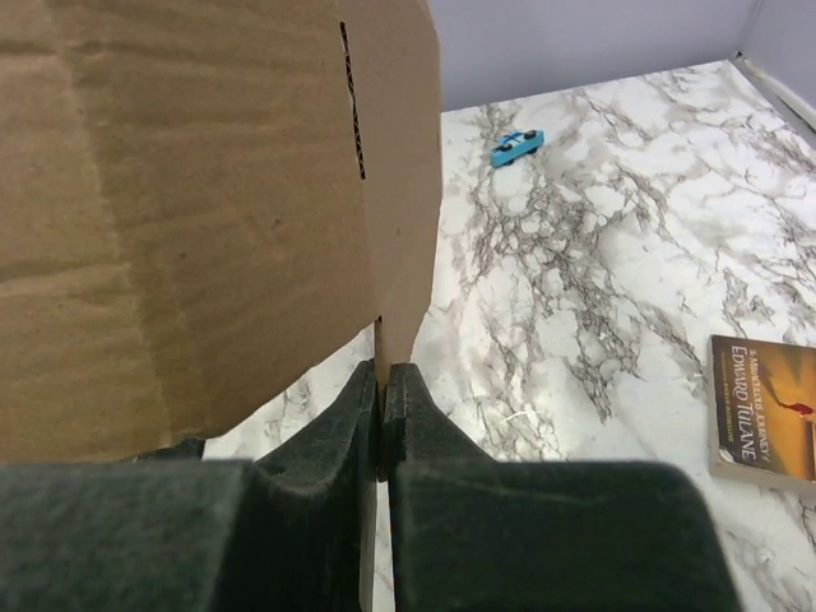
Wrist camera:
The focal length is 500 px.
**Question:** quick check: the book left or right of the tool tip
Tell me briefly.
**Answer:** Confirmed: right.

**Question:** Is the target, the paper box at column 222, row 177, left or right of where the fingers are? Tell me briefly.
**Answer:** Left!

**Question:** How much further along its pointing direction must the tool tip go to reach the level of the book? A rough figure will do. Tell me briefly.
**Answer:** Roughly 13 centimetres ahead of the tips.

